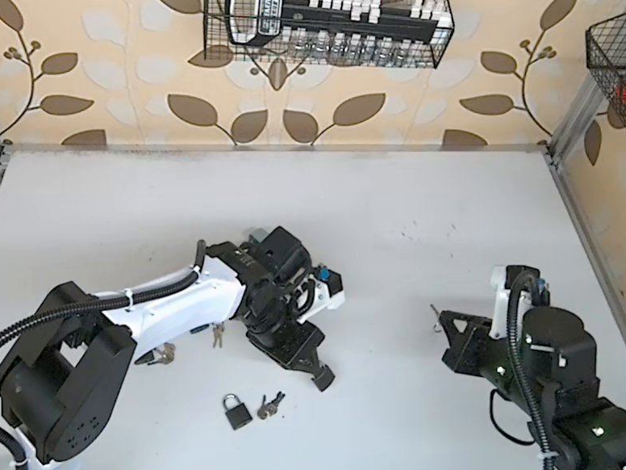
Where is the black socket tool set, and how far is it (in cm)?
(257, 8), 85.8 cm
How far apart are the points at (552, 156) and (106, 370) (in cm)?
110.6
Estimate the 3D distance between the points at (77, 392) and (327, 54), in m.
0.63
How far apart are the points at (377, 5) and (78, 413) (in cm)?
66.1
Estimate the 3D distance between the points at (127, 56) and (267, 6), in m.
0.35
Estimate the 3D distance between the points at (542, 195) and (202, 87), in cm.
69.2
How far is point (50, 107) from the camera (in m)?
1.20
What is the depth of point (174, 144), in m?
1.27
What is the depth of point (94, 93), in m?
1.16
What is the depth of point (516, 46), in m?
1.08
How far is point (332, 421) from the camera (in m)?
0.88
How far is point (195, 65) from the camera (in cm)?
111.2
